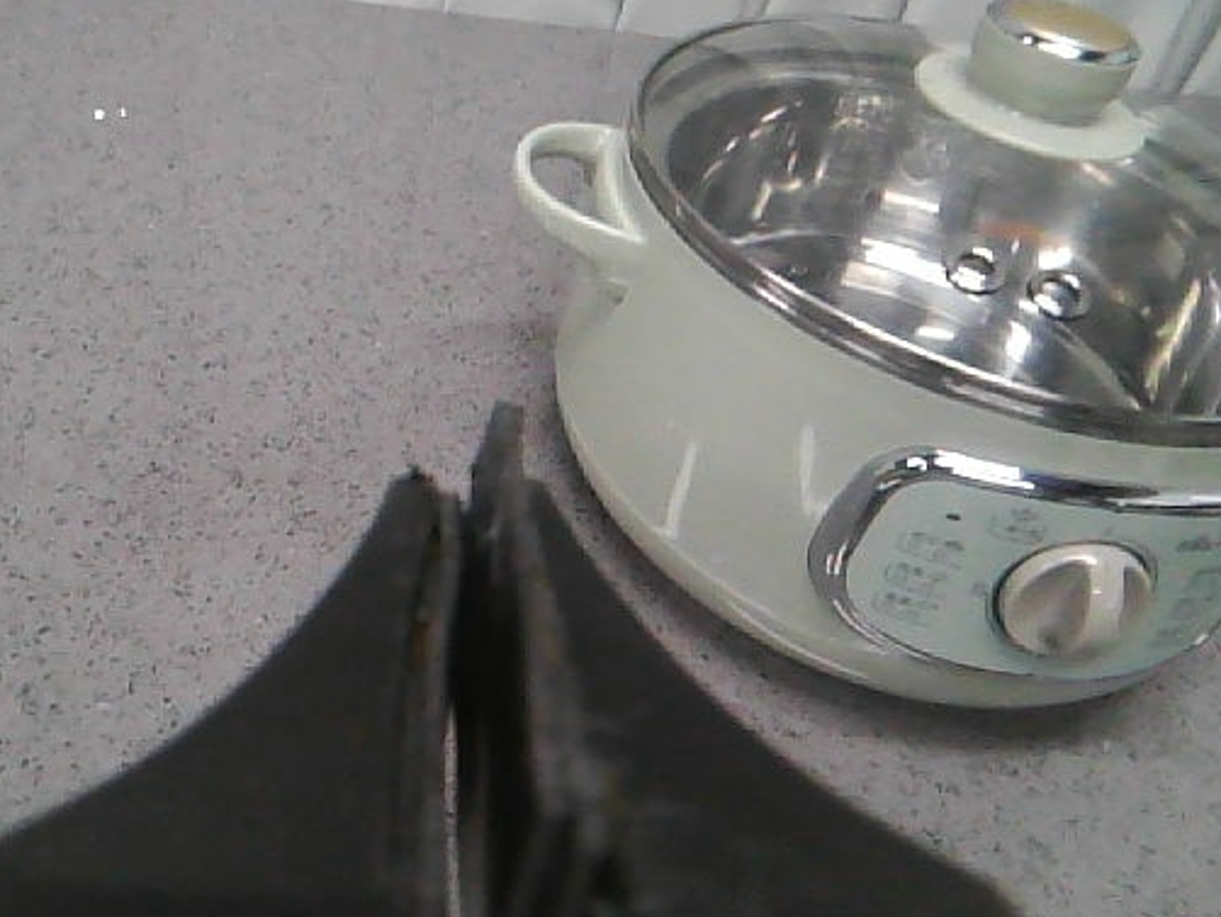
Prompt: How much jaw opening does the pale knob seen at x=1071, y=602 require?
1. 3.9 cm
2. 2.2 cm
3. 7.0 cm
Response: 1

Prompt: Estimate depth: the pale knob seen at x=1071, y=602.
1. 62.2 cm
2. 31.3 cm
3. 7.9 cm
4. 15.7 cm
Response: 2

